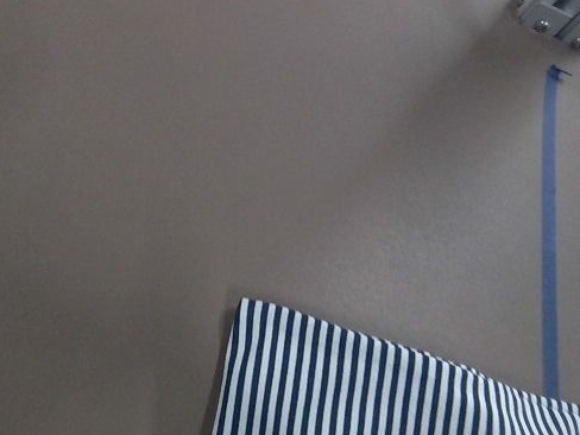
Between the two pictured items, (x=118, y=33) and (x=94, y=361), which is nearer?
(x=94, y=361)

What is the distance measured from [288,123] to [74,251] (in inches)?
5.53

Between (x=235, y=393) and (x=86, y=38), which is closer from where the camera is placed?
(x=235, y=393)

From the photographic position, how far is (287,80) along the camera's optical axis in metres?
0.34

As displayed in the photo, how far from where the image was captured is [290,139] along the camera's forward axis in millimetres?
321

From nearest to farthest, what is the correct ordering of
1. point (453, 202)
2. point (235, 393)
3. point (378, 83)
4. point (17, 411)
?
point (17, 411), point (235, 393), point (453, 202), point (378, 83)

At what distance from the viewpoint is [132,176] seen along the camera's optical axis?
11.08 inches

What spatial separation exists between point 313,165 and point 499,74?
173 millimetres

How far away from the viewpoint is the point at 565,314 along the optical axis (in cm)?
32.6

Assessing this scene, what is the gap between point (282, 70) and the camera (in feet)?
1.12

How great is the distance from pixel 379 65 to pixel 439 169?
0.08 meters

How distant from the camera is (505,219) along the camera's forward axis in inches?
13.53

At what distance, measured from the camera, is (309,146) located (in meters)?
0.32

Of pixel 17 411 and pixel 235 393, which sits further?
pixel 235 393

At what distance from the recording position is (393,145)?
13.47 inches

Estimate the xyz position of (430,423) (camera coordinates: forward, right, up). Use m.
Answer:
(0.269, 0.069, -0.101)

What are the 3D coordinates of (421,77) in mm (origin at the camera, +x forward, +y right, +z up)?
(374, 87, 93)

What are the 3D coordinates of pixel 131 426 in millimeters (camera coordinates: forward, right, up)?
(231, -68, -89)

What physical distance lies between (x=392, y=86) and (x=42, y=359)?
0.855 ft

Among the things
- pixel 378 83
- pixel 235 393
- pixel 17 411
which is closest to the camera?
pixel 17 411

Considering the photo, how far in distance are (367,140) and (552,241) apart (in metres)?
0.13

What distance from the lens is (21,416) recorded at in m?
0.22

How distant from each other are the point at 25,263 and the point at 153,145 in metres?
0.09
